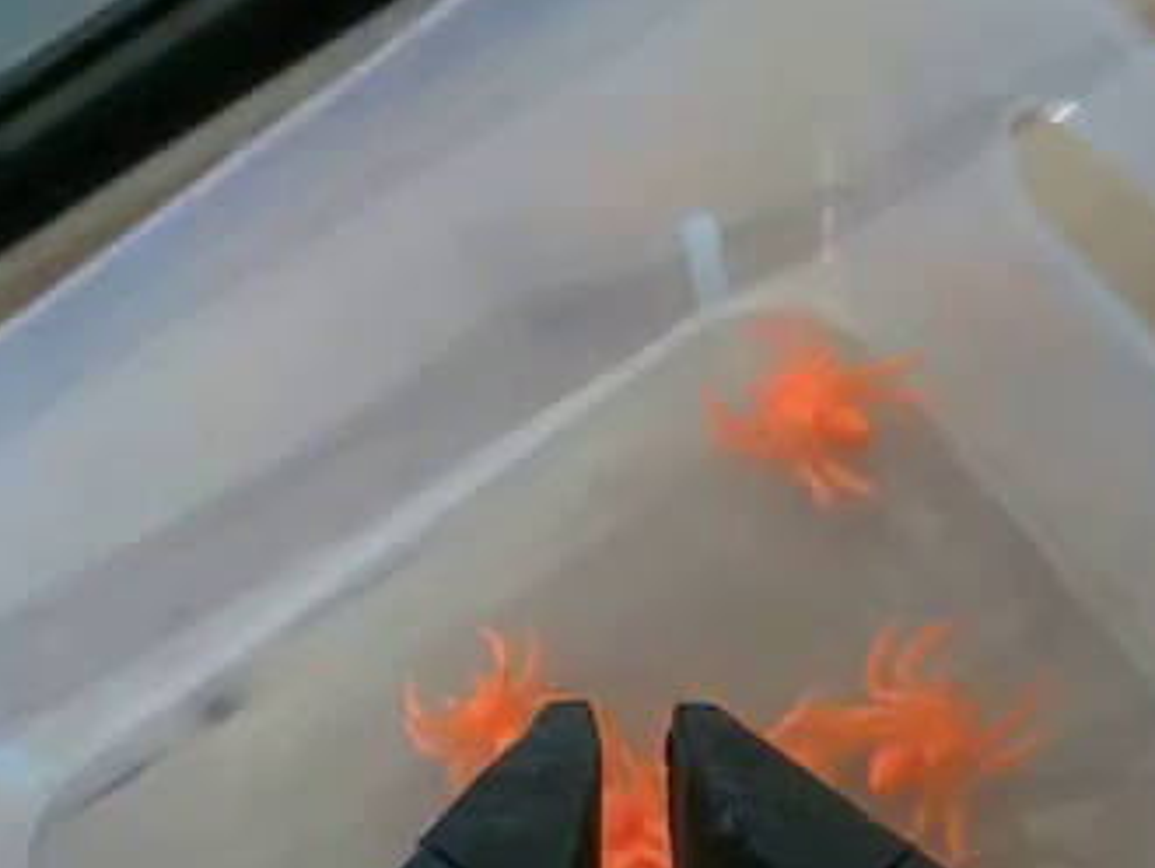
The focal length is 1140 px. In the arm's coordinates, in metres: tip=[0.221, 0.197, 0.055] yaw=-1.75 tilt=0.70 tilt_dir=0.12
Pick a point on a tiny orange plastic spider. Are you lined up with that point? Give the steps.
Tiny orange plastic spider: at (638, 831)
Spot straight below the gripper: (717, 827)
Error right in the image: about -0.012 m
Error up in the image: about 0.000 m
Image right, in the arm's axes = (cos(yaw), sin(yaw)) = (cos(-1.75), sin(-1.75)) = (-0.178, -0.984)
Image up, in the arm's axes = (-sin(yaw), cos(yaw)) = (0.984, -0.178)
Move = error right * image right + error up * image up = -0.012 * (-0.178, -0.984) + 0.000 * (0.984, -0.178) = (0.002, 0.012) m
New position = tip + move = (0.221, 0.197) + (0.002, 0.012) = (0.223, 0.209) m
Length of the move = sqrt(0.002^2 + 0.012^2) = 0.012 m
Lined up (within 0.02 m)? 0.012 < 0.02, so yes
